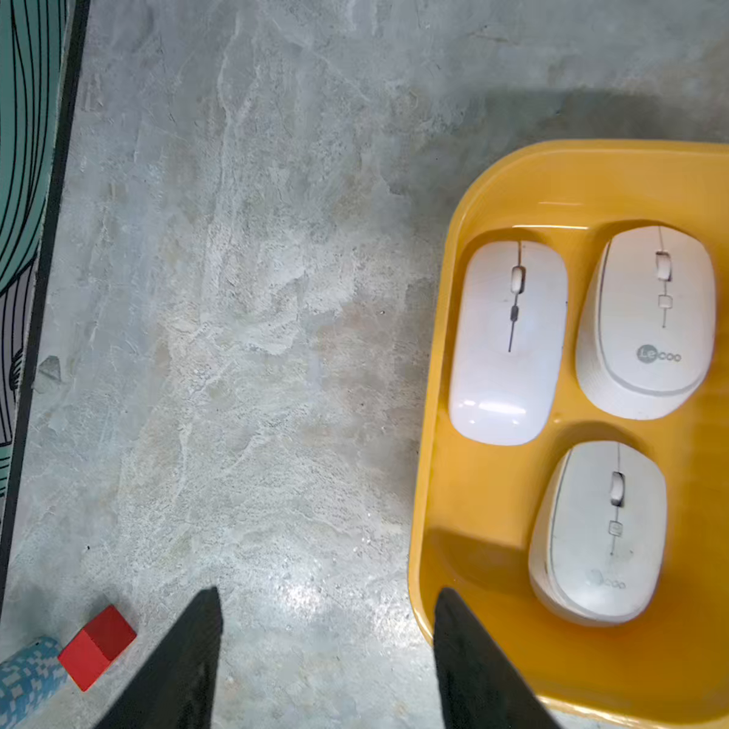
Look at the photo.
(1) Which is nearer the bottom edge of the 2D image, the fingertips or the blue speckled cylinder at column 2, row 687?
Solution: the blue speckled cylinder at column 2, row 687
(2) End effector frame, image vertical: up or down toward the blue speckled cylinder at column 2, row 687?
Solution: down
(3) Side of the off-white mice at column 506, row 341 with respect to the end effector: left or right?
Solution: right
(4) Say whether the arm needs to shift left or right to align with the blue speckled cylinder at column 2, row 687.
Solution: left
